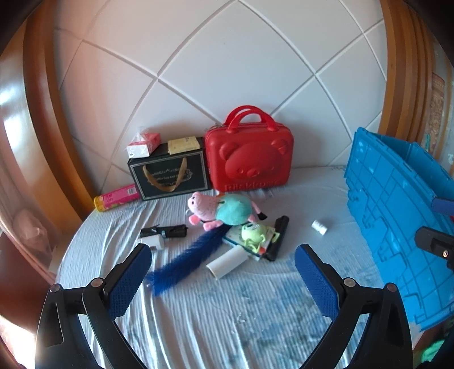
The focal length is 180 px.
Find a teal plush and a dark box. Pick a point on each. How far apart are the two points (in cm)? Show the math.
Teal plush: at (234, 210), depth ≈ 46.5 cm
Dark box: at (156, 173), depth ≈ 58.7 cm
Gap across the image ≈ 29.1 cm
Depth gap = 58.7 - 46.5 = 12.2 cm
Distance = sqrt(gap across the image^2 + depth gap^2) = sqrt(29.1^2 + 12.2^2) = 31.6 cm
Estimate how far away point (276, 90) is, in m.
0.558
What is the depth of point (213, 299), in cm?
36.9
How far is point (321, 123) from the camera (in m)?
0.650
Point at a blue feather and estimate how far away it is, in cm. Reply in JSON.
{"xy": [166, 277], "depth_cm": 39.2}
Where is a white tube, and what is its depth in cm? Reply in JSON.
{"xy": [237, 255], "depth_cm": 42.1}
